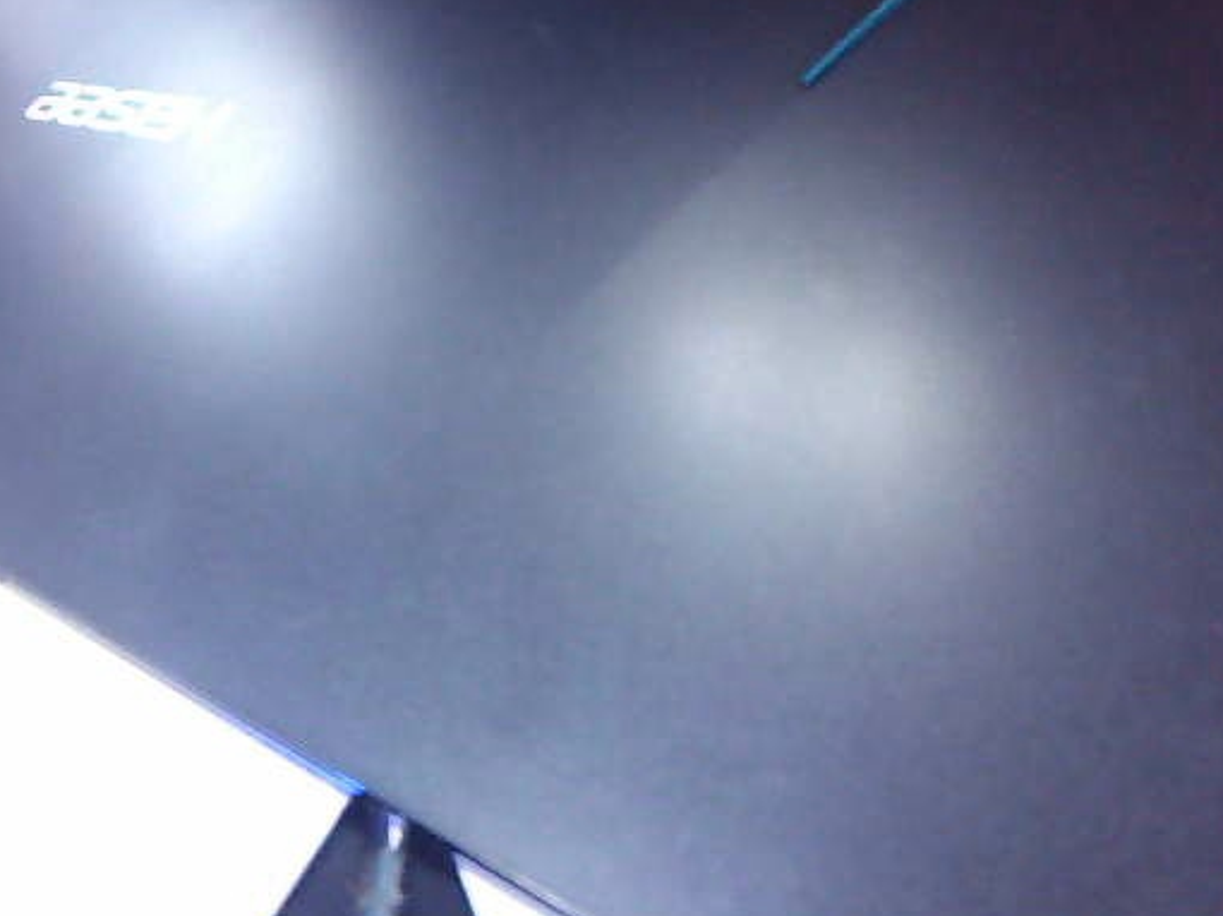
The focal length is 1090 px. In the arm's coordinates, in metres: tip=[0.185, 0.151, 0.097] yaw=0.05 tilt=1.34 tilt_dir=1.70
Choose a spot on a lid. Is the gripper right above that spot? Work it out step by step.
Lid: at (672, 399)
Spot straight below the gripper: (391, 795)
Offset right in the image ≈ 0.030 m
Offset up in the image ≈ 0.036 m
Image right, in the arm's axes = (cos(yaw), sin(yaw)) = (cos(0.05), sin(0.05)) = (0.999, 0.050)
Image up, in the arm's axes = (-sin(yaw), cos(yaw)) = (-0.050, 0.999)
Move = offset right × image right + offset up × image up = 0.030 × (0.999, 0.050) + 0.036 × (-0.050, 0.999) = (0.028, 0.037) m
Target = tip + move = (0.185, 0.151) + (0.028, 0.037) = (0.213, 0.188) m
Distance to move = √(0.028² + 0.037²) = 0.046 m
Lined up (within 0.02 m)? 0.046 ≥ 0.02, so no
